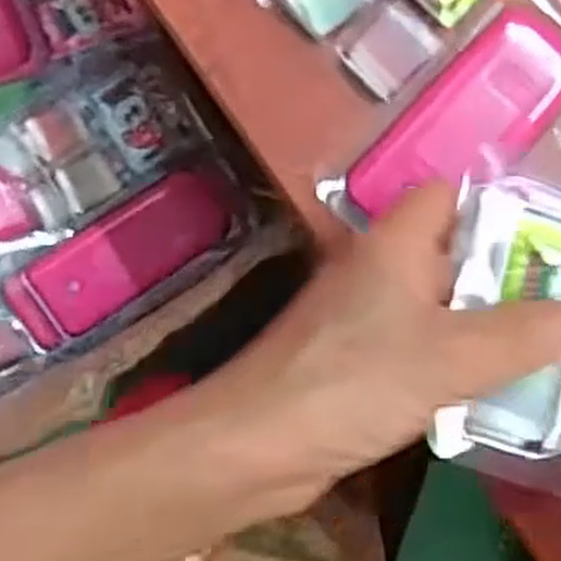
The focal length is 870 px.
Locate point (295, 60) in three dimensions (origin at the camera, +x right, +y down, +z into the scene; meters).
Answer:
(0.006, -0.087, 0.338)

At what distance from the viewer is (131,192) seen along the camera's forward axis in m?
0.489

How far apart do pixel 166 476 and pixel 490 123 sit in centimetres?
18.7

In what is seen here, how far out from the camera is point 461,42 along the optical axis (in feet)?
1.095

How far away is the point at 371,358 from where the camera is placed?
0.761ft

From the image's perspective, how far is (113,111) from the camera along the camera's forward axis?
47.6cm

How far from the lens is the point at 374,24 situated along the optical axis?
334 millimetres

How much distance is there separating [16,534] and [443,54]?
0.224 metres

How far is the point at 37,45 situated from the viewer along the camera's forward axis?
482mm

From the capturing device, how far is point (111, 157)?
49.2 centimetres

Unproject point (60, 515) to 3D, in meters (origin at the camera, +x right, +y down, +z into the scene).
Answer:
(-0.054, 0.057, 0.229)

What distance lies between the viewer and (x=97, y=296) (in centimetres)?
47.5

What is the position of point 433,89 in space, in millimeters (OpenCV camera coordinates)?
(60, -75, 335)

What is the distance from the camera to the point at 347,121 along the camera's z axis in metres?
0.337
